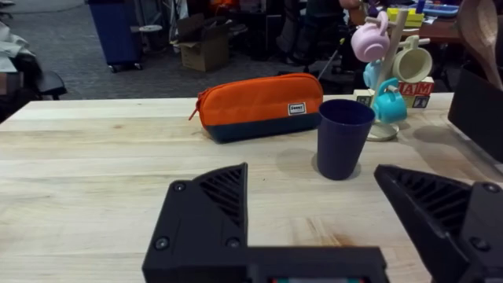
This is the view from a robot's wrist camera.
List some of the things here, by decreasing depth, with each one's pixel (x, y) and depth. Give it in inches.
cardboard box: [203, 45], 113.9 in
blue trash bin: [115, 23], 108.7 in
cardboard box: [416, 95], 23.4 in
wooden mug tree: [379, 131], 20.1 in
orange pencil case: [266, 106], 19.9 in
cream mug: [412, 64], 18.7 in
teal mug: [389, 106], 18.3 in
pink mug: [371, 42], 17.6 in
black box: [476, 109], 17.1 in
wooden spoon: [477, 20], 15.7 in
dark purple cup: [343, 129], 14.4 in

